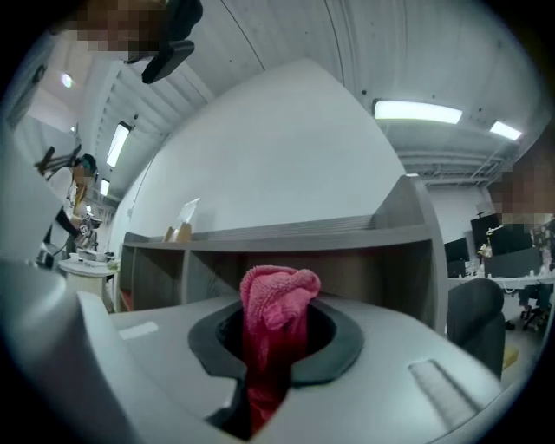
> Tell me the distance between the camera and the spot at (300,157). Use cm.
29.9
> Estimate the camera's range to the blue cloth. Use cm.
blue cloth not found
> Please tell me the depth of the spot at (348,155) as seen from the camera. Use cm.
25.3
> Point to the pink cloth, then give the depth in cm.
(278,295), 7.1 centimeters
